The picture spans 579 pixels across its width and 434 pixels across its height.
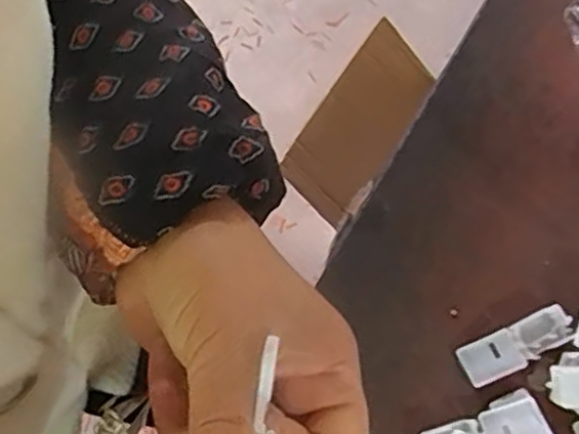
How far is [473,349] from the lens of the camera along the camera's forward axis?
350 mm

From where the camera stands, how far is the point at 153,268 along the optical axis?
249 millimetres

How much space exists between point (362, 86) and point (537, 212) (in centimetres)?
60.0

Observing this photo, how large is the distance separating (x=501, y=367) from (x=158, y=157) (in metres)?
0.201

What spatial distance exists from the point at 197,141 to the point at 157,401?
0.095 m

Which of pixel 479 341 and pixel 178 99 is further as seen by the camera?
pixel 479 341

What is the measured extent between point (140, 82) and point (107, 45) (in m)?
0.027

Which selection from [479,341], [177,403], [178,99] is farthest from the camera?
[479,341]

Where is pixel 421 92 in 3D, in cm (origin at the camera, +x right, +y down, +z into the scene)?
(17.5, -16.9, 95.3)

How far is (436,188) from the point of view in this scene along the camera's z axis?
0.374 metres

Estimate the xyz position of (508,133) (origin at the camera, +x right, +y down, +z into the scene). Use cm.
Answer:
(11.7, -4.5, 38.6)

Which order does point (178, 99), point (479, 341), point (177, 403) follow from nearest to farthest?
point (177, 403)
point (178, 99)
point (479, 341)

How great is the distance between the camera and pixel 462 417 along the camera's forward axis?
340 millimetres

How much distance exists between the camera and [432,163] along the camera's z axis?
378 mm

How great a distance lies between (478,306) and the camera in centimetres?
35.7

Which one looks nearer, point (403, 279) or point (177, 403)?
point (177, 403)

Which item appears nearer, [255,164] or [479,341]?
[255,164]

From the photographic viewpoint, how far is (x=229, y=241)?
9.73 inches

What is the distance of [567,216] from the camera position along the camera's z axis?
14.92 inches

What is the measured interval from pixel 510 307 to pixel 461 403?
5.4 cm

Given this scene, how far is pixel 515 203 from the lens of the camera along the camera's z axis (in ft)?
1.236

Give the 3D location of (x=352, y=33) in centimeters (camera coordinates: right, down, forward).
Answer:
(10.6, -32.3, 122.0)

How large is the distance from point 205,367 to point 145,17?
159 mm
